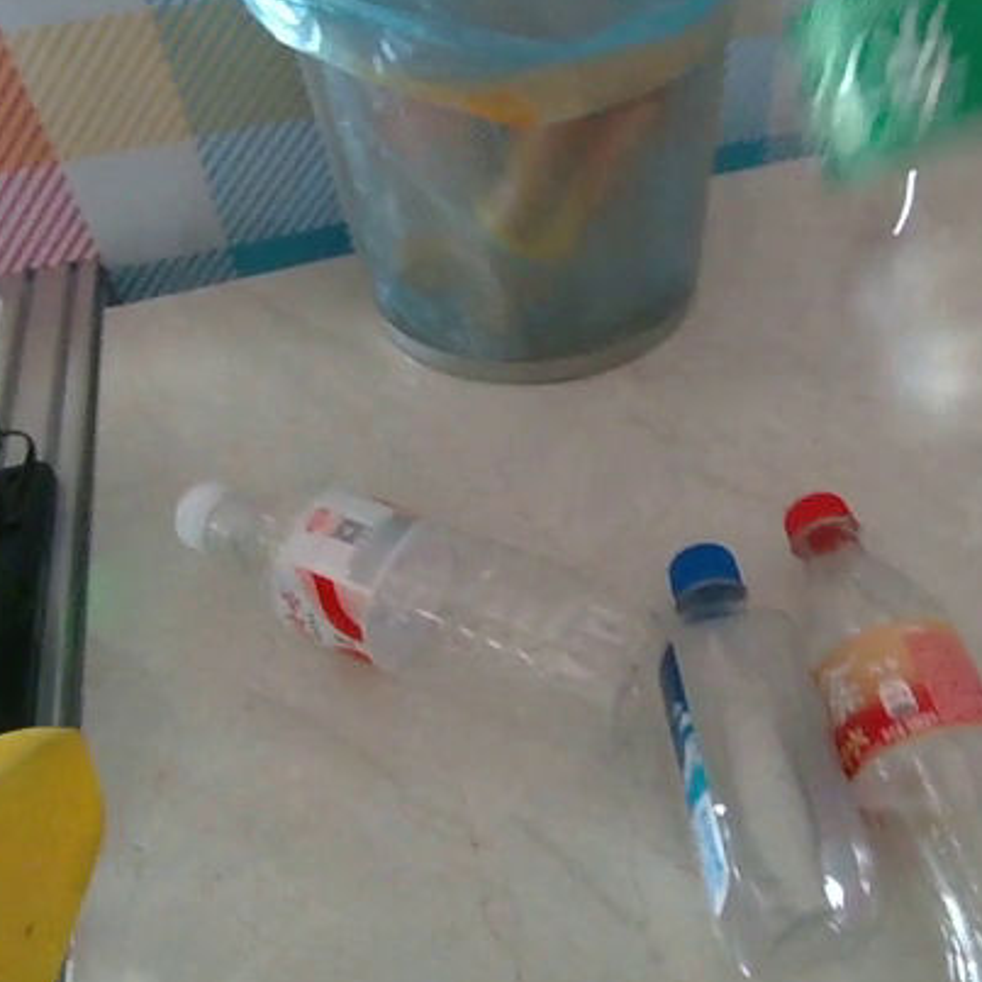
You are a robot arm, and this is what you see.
what sideways move puts the gripper in line with the white-capped bottle at (x=398, y=583)?
a: right by 67 mm
b: left by 67 mm
Answer: b
Is the bin at (x=520, y=220) to your left, gripper-wise?
a: No
b: Yes
Answer: b
Say whether the blue-capped bottle at (x=751, y=771) is less than 130 mm from the pincer tips.
a: No
b: Yes
Answer: a
Is the red-capped bottle at (x=895, y=707) at a distance of less than 550 mm from the tips of the gripper fingers?
a: Yes
b: No
Answer: a
What is the projected distance from the fingertips to the bin at (x=520, y=220) along the approach direction?
a: 402 mm
b: 210 mm
Answer: a
